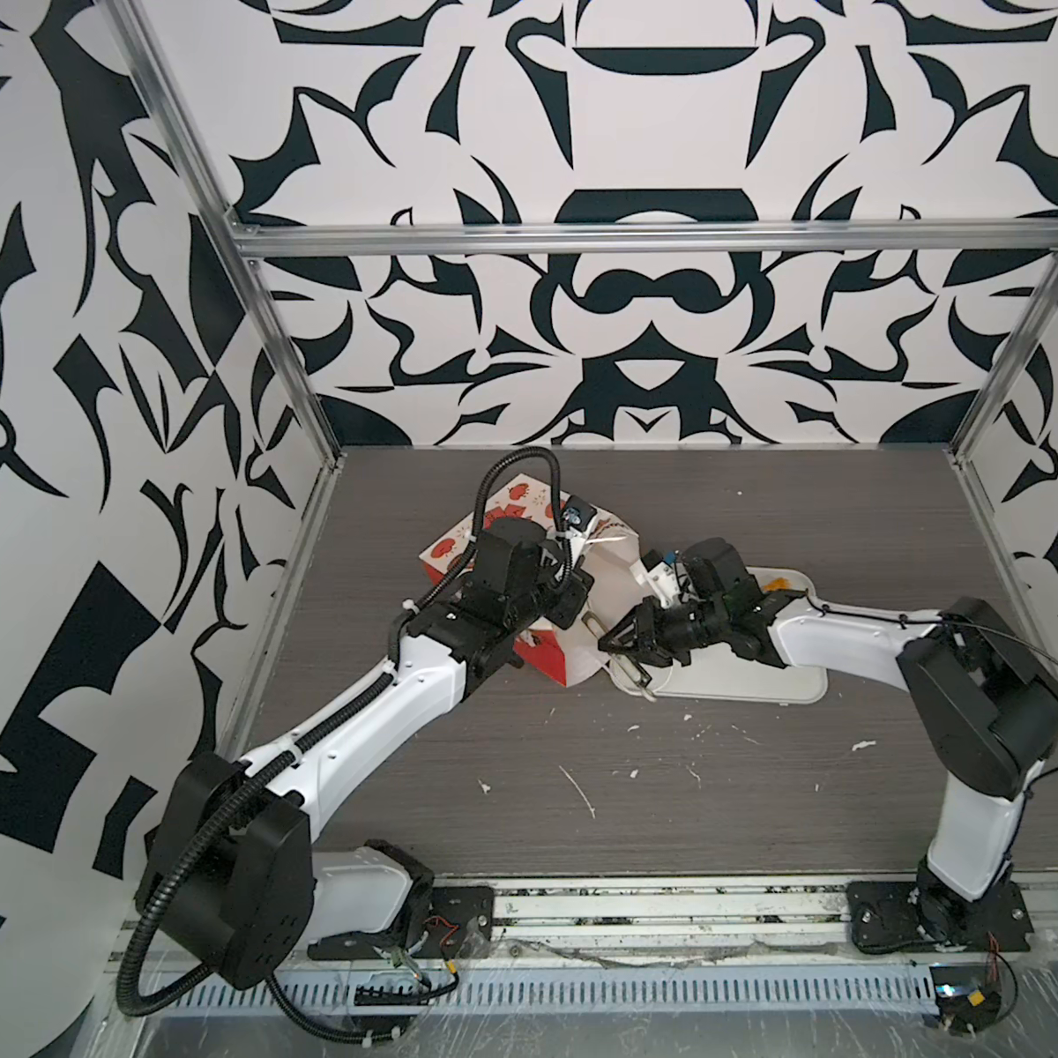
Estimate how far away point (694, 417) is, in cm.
122.5
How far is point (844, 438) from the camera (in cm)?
127.2
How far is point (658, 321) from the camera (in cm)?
108.1
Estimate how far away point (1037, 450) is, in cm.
106.6
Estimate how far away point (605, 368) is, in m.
1.145
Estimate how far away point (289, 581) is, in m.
1.109
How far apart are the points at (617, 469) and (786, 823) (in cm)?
67.5
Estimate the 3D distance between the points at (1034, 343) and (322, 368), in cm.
117.6
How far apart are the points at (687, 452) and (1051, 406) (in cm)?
58.9
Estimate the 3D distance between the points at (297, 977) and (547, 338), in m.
0.912
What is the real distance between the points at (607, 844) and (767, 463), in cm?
73.4
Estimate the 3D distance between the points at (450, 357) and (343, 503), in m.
0.332
